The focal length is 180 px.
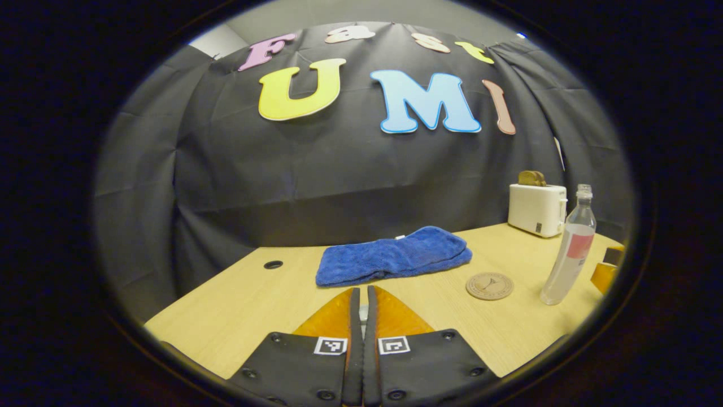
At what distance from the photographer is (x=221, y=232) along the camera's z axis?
551 millimetres

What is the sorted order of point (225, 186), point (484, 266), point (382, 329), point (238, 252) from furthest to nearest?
point (238, 252) > point (225, 186) > point (484, 266) > point (382, 329)

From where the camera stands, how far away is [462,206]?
578mm

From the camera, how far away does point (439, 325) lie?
7.20 inches

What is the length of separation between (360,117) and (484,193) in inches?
21.06

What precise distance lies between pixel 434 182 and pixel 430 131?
0.657 feet

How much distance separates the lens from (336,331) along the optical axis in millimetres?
74

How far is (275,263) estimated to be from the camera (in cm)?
45.9

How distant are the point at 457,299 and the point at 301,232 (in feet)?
1.664

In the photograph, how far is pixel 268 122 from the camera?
499 mm

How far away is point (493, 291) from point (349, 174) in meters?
0.509

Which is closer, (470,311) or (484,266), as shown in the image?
(470,311)

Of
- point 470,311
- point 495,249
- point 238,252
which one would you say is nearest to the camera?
point 470,311

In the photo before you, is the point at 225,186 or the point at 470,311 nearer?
the point at 470,311

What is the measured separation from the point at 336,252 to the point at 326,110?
1.659ft

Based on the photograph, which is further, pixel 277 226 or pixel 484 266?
pixel 277 226

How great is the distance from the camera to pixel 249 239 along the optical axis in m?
0.584

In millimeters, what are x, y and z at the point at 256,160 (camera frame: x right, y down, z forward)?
(-355, -178, 515)

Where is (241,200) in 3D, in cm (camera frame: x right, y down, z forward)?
(-42.3, -2.6, 53.2)

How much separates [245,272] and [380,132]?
2.065 feet

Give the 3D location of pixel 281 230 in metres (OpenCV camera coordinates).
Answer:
(-0.282, 0.090, 0.579)

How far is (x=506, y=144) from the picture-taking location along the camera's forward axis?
52.6 centimetres

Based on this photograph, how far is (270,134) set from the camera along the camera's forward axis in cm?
50.7
